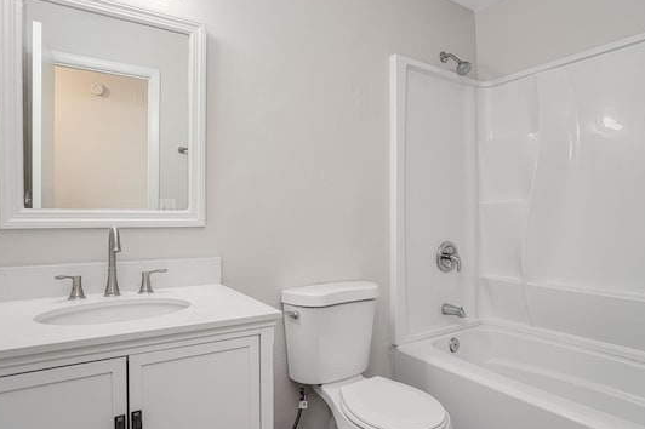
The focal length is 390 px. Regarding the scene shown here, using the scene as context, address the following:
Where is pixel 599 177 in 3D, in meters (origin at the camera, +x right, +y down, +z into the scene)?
(1.40, -0.19, 1.94)

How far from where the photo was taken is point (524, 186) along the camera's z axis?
223 centimetres

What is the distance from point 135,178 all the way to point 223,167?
331 millimetres

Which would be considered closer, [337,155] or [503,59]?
[337,155]

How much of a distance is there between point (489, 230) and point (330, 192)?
1.14 meters

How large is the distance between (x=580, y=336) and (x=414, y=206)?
1078 millimetres

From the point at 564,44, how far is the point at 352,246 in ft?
5.29

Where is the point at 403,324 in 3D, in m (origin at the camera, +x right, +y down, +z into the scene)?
(0.43, 0.59, 2.08)

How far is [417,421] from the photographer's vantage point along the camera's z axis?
1.32m

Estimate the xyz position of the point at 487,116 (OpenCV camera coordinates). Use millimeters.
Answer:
(1062, -625, 2468)

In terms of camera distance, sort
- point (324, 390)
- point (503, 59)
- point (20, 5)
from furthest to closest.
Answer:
1. point (503, 59)
2. point (324, 390)
3. point (20, 5)

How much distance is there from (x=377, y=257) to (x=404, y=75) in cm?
100

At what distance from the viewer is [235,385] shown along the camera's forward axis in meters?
1.10

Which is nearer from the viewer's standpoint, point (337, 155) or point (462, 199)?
point (337, 155)

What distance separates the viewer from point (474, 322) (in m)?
2.37

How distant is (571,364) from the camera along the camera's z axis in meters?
1.94

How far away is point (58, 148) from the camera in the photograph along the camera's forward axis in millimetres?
1345

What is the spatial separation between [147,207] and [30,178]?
36 centimetres

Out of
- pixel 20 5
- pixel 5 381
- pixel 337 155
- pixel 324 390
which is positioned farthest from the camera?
pixel 337 155

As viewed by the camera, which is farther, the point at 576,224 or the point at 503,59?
the point at 503,59

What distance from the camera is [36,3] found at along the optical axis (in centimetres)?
132

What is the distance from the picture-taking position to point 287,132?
1776 millimetres

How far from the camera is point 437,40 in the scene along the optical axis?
2.34 meters
